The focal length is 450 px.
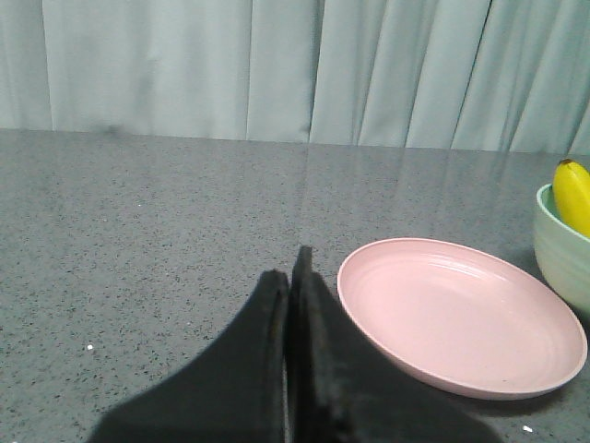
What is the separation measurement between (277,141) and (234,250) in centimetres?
38.6

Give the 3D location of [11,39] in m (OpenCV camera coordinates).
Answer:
(-0.421, -0.239, 0.674)

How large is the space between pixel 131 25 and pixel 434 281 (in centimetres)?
57.6

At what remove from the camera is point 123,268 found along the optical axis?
0.421 metres

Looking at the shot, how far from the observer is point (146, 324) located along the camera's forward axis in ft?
1.166

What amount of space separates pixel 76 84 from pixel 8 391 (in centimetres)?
55.1

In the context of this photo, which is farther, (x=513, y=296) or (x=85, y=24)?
(x=85, y=24)

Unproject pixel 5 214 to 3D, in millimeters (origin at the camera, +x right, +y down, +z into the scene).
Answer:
(-313, 15, 492)

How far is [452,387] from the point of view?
0.299 meters

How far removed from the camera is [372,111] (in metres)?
0.823

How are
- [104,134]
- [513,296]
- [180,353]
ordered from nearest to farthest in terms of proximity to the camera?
[180,353] → [513,296] → [104,134]

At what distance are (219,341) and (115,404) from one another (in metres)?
0.248

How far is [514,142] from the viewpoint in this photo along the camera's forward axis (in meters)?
0.897

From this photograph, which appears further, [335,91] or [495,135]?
[495,135]

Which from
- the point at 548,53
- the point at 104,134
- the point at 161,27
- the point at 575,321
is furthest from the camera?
the point at 548,53

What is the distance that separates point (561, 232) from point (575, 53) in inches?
24.65

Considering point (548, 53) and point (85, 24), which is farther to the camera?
point (548, 53)

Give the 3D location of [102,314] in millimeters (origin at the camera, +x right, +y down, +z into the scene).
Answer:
(-153, 90, 362)

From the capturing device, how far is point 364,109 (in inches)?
32.22

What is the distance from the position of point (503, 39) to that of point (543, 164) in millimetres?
238

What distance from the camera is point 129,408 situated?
58 mm

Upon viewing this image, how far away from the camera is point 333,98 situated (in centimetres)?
79.5

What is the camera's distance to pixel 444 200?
64.0cm
